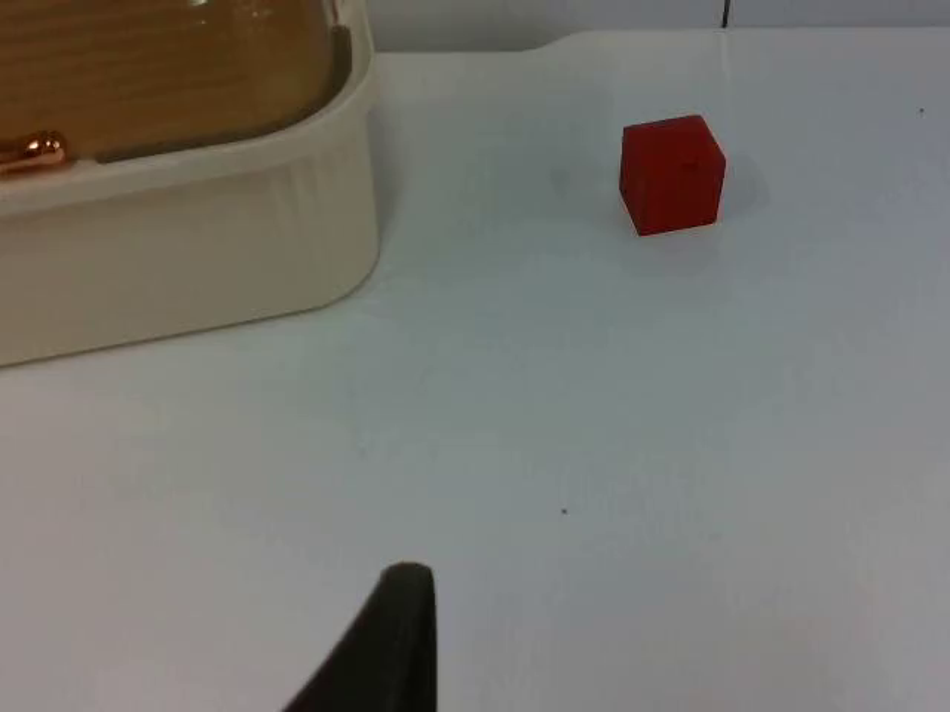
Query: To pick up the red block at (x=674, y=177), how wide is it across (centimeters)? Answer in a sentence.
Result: The red block at (x=674, y=177) has a width of 7.1 cm.
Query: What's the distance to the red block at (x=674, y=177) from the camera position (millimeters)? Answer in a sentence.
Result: The distance between the lens and the red block at (x=674, y=177) is 538 mm.
